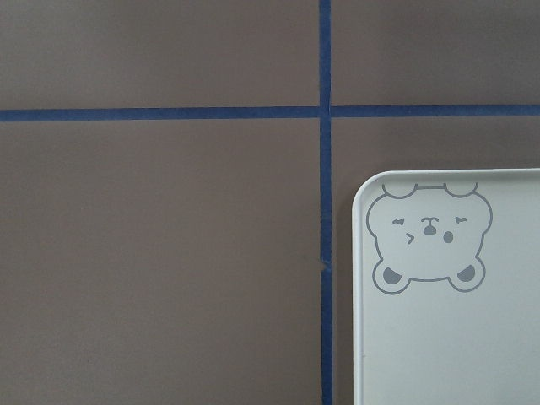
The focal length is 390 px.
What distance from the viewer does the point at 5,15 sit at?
0.329 m

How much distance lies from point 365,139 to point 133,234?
0.219m

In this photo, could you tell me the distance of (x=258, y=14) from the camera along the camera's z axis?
1.096ft

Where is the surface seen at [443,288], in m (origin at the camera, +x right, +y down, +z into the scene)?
(0.155, 0.075, 0.351)

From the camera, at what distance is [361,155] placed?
344mm

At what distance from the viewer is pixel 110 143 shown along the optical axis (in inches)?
13.30

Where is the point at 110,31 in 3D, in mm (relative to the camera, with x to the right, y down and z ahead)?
(-136, -147, 332)

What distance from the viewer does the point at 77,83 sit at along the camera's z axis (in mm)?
334

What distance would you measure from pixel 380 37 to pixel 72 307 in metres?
0.358

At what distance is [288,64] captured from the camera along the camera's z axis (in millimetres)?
338

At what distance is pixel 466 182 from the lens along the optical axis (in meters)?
0.346

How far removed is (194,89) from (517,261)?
0.325 meters

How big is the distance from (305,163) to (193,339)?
0.609ft

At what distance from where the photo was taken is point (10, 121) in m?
0.335

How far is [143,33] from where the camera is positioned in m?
0.333

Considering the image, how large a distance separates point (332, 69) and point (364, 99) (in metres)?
0.038

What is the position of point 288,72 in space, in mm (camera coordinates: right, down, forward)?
(16, -114, 338)

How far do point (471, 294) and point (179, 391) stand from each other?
0.276 meters
